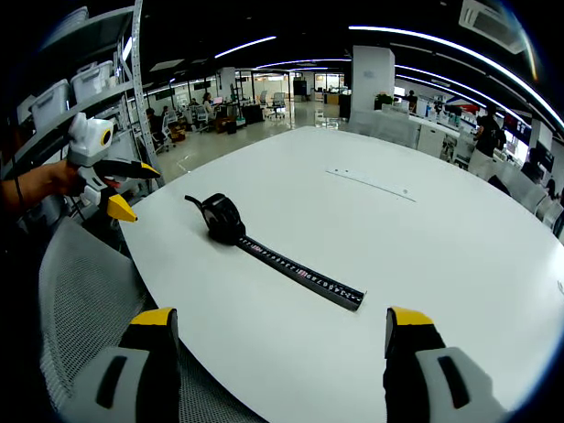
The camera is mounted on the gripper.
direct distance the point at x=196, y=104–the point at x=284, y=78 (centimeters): 285.2
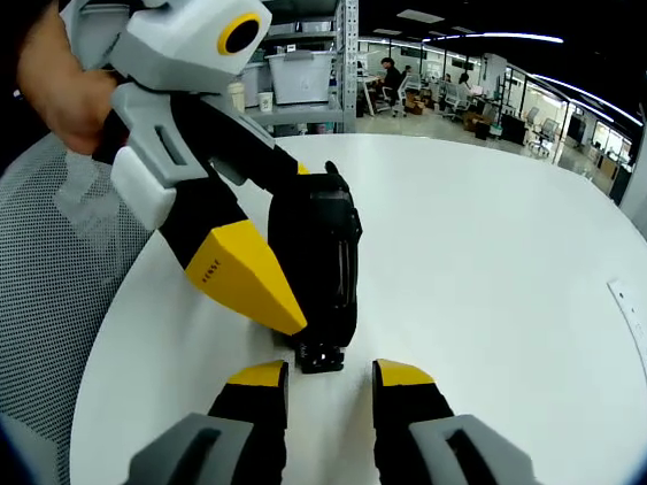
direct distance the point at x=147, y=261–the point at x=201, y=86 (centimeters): 18.7
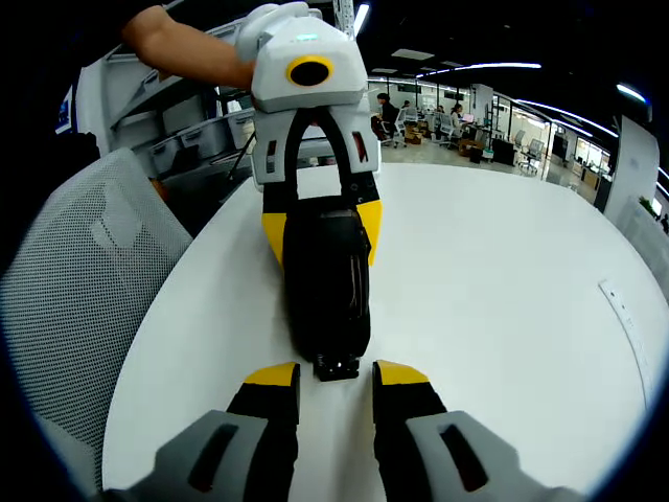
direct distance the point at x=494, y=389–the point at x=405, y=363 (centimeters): 7.1
